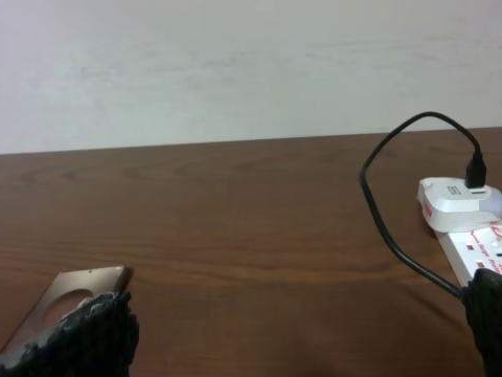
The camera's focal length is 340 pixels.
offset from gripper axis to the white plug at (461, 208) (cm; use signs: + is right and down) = 16.1, 7.7
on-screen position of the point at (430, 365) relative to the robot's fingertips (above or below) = below
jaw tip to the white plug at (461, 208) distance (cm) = 27.2
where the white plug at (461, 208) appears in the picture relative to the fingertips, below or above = above
